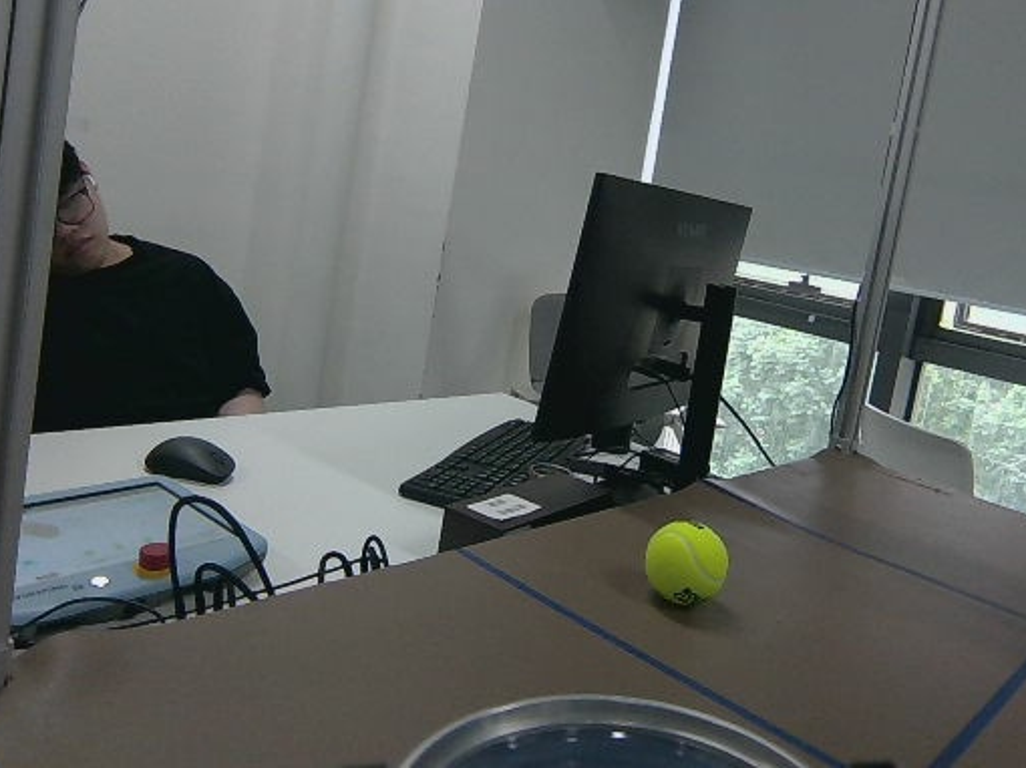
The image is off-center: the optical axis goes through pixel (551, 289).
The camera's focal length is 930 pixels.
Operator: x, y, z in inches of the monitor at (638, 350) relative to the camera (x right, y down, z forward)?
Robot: (4.5, 3.2, 48.1)
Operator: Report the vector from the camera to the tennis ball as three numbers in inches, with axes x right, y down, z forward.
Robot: (4.3, 8.6, 29.8)
